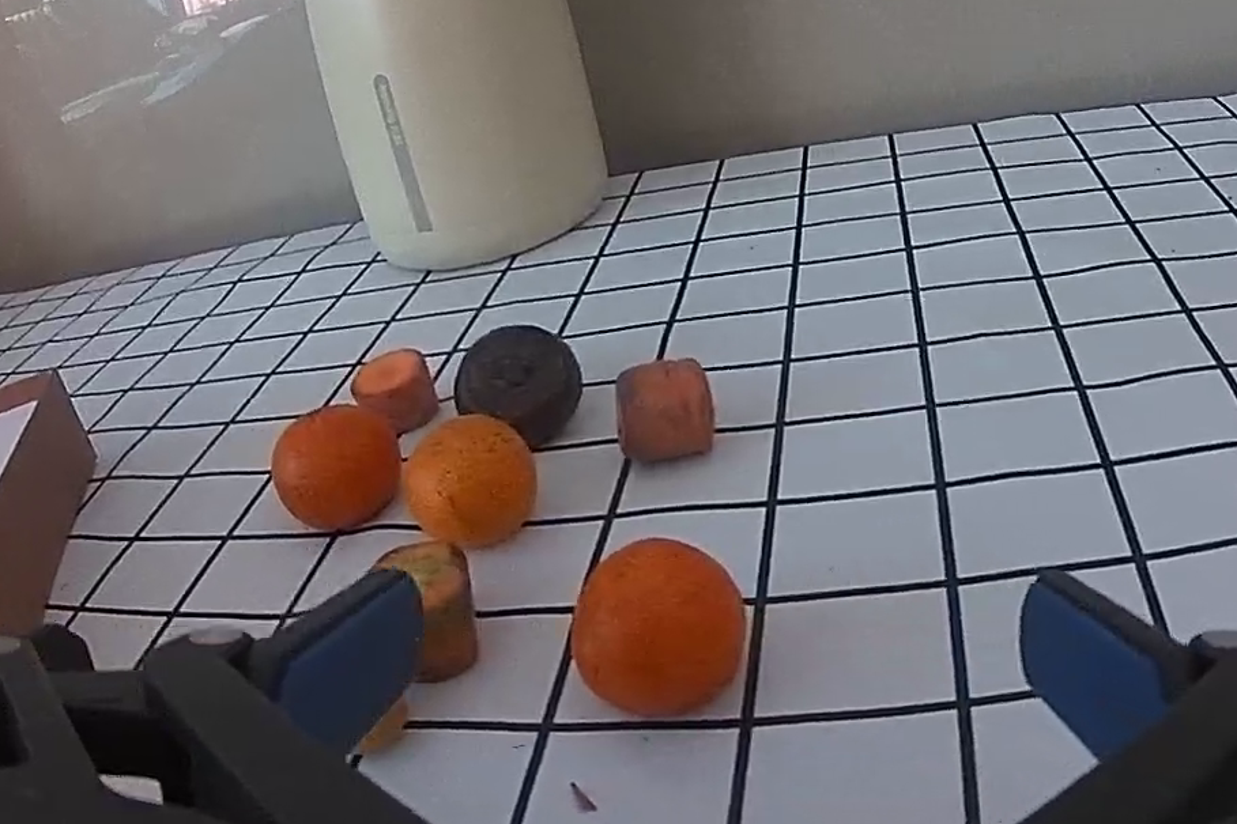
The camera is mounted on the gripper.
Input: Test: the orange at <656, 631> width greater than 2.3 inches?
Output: no
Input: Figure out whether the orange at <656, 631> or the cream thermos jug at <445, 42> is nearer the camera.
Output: the orange
